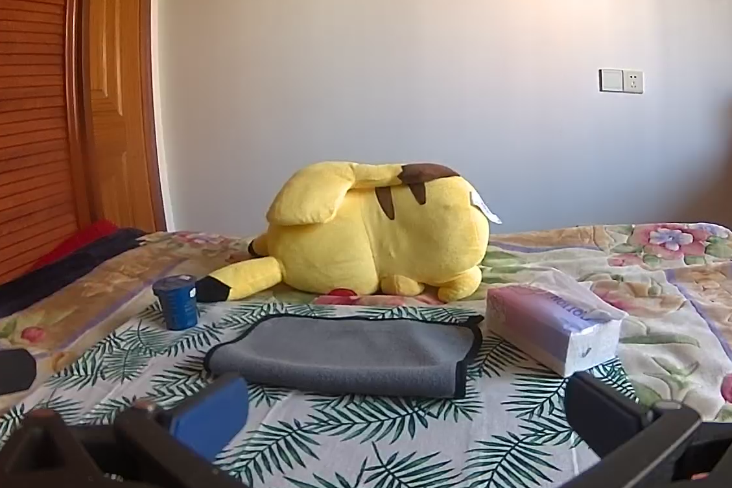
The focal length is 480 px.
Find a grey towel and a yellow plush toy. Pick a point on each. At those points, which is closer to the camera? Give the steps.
Grey towel: pixel (401, 358), depth ≈ 50.7 cm
Yellow plush toy: pixel (397, 229), depth ≈ 76.4 cm
Compare the depths: 50.7 < 76.4
Closer: grey towel
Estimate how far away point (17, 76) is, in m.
0.67
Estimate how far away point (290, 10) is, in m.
1.63
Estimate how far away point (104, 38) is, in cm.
143.1
